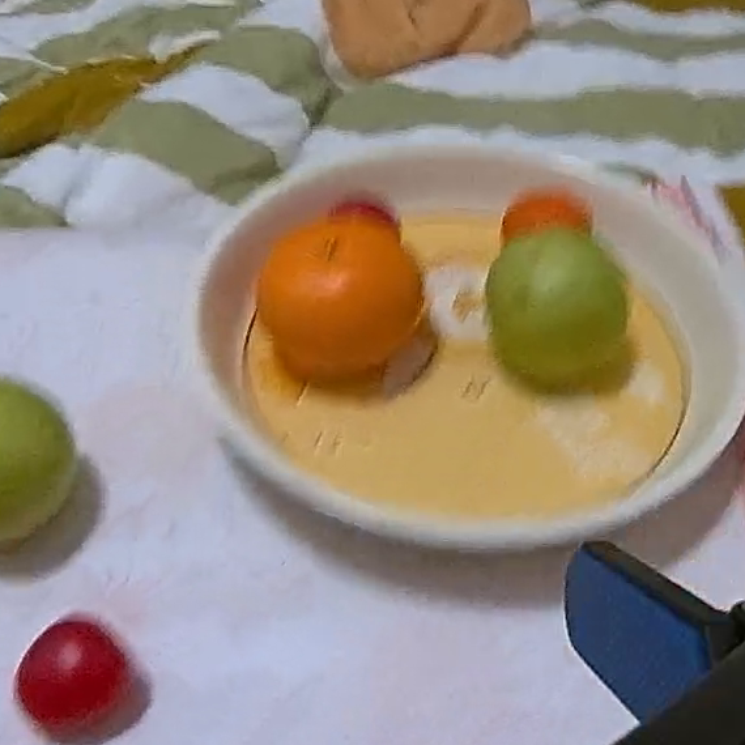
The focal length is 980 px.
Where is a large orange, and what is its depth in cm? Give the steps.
Pixel: (340, 286)
Edges: (270, 334), (415, 261)
Size in pixels = sqrt((415 - 270)^2 + (334 - 261)^2) = 162 px
Physical size: about 5.5 cm
Depth = focal length * physical size / size in pixels = 980 * 5.5 / 162 = 33.3 cm
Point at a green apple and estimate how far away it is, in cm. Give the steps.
Pixel: (558, 303)
Edges: (547, 230), (571, 389)
Size in pixels = sqrt((571 - 547)^2 + (389 - 230)^2) = 161 px
Physical size: about 5.5 cm
Depth = focal length * physical size / size in pixels = 980 * 5.5 / 161 = 33.5 cm
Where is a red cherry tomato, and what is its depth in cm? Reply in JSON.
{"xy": [71, 675], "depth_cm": 24.8}
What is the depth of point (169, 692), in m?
0.266
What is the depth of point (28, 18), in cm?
102.2
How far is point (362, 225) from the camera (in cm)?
33.7
